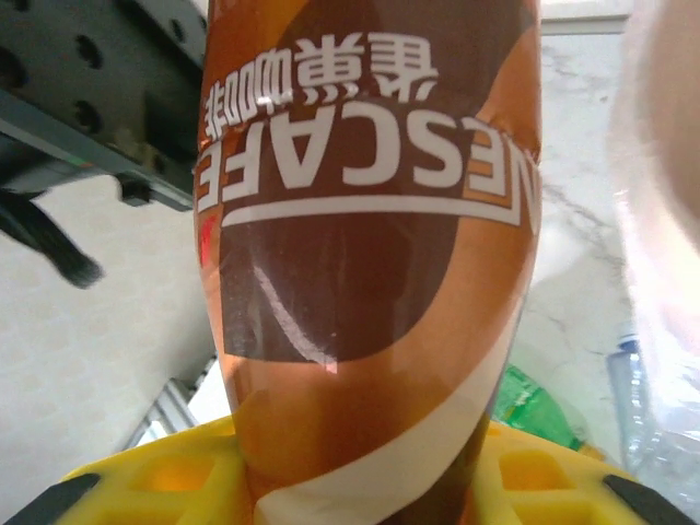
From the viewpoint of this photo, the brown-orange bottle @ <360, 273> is 54 mm away.
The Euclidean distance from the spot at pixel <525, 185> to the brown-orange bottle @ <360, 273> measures 27 mm.
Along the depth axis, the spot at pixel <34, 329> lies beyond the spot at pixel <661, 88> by 398 mm.
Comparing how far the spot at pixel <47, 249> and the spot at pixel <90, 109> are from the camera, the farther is the spot at pixel <47, 249>.
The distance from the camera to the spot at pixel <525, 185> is 61 mm.
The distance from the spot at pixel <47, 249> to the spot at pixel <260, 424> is 86 mm.
